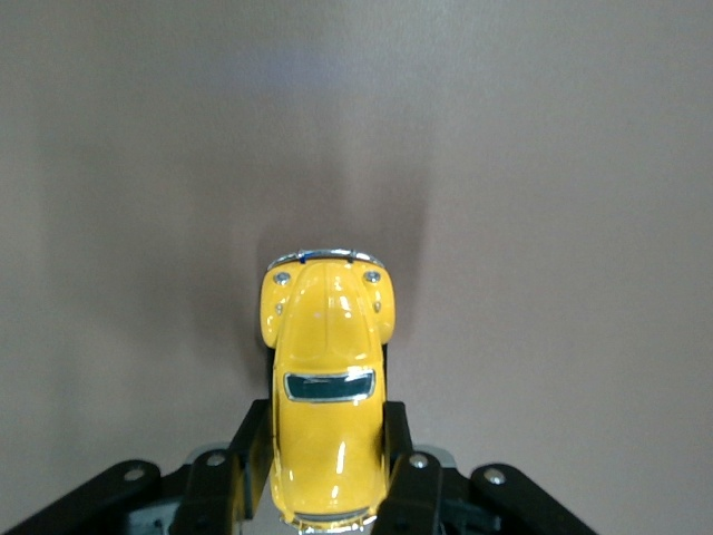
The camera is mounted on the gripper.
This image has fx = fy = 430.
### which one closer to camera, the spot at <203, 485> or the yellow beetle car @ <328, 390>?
spot at <203, 485>

